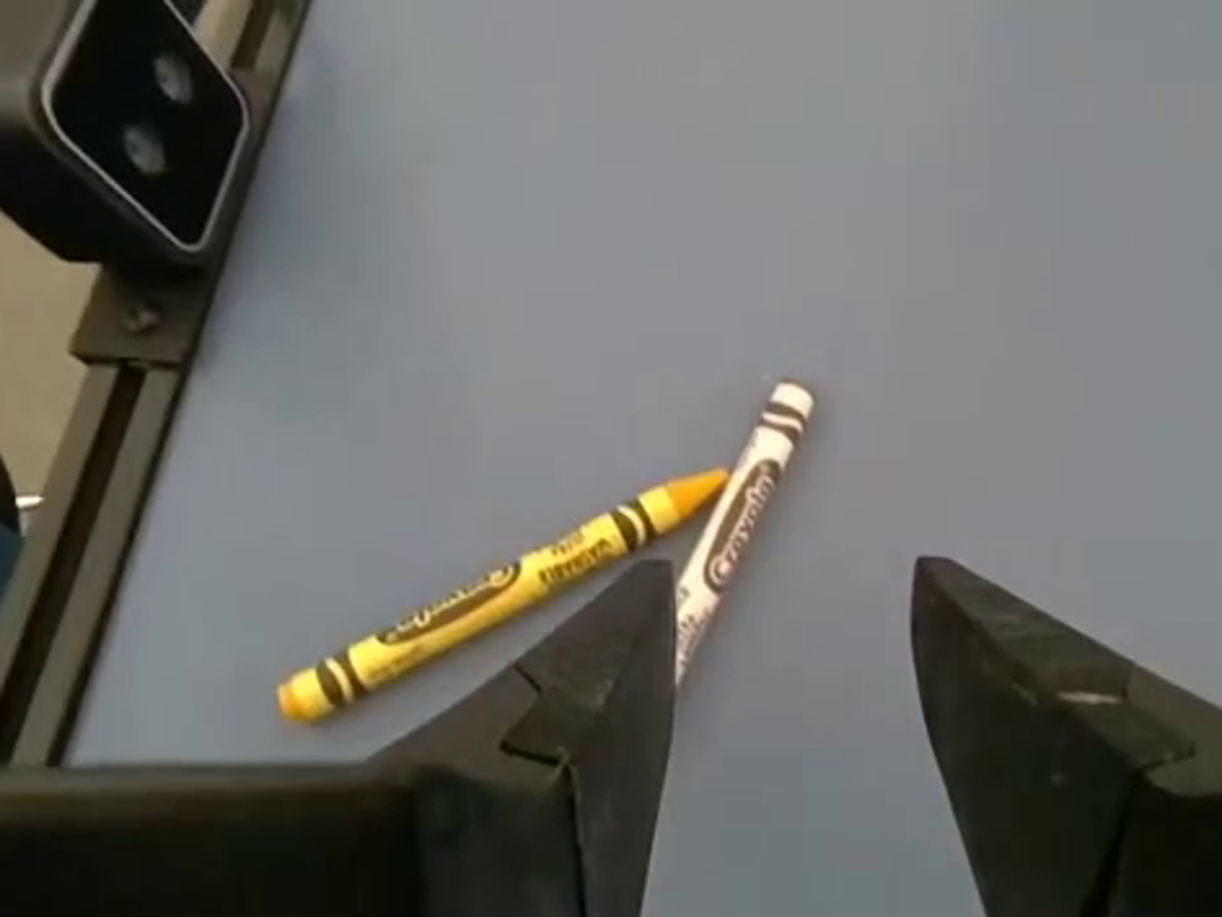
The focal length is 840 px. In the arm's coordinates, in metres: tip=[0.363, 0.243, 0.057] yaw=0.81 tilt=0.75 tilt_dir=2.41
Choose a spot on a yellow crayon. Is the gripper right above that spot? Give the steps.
Yellow crayon: pixel (332, 685)
Going straight down, the gripper lands at: (778, 671)
Error right in the picture ≈ -0.081 m
Error up in the picture ≈ -0.004 m
Picture right, in the arm's axes = (cos(yaw), sin(yaw)) = (cos(0.81), sin(0.81)) = (0.689, 0.724)
Picture up, in the arm's axes = (-sin(yaw), cos(yaw)) = (-0.724, 0.689)
Move = error right × picture right + error up × picture up = -0.081 × (0.689, 0.724) + (-0.004) × (-0.724, 0.689) = (-0.053, -0.061) m
New position = tip + move = (0.363, 0.243) + (-0.053, -0.061) = (0.310, 0.182) m
Distance to move = √((-0.053)² + (-0.061)²) = 0.081 m
Lined up (within 0.02 m)? 0.081 ≥ 0.02, so no
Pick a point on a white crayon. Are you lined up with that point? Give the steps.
White crayon: pixel (757, 475)
Going straight down, the gripper lands at: (778, 671)
Error right in the picture ≈ -0.003 m
Error up in the picture ≈ 0.037 m
Picture right, in the arm's axes = (cos(yaw), sin(yaw)) = (cos(0.81), sin(0.81)) = (0.689, 0.724)
Picture up, in the arm's axes = (-sin(yaw), cos(yaw)) = (-0.724, 0.689)
Move = error right × picture right + error up × picture up = -0.003 × (0.689, 0.724) + 0.037 × (-0.724, 0.689) = (-0.029, 0.023) m
New position = tip + move = (0.363, 0.243) + (-0.029, 0.023) = (0.334, 0.266) m
Distance to move = √((-0.029)² + 0.023²) = 0.037 m
Lined up (within 0.02 m)? 0.037 ≥ 0.02, so no
